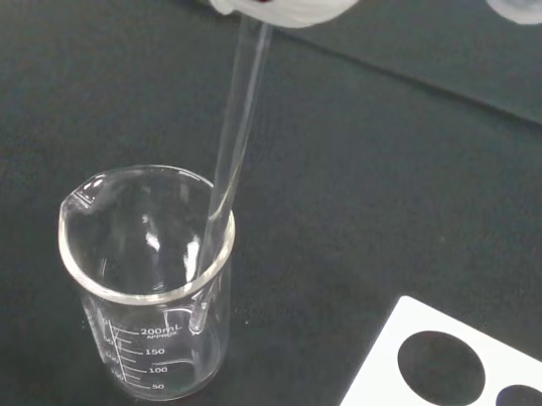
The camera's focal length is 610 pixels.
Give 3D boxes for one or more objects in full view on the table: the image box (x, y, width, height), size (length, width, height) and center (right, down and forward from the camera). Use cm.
- glass beaker: [58, 166, 177, 234]; [6.8, 6.2, 9.6]; [-5.3, 4.2, 27.2] cm

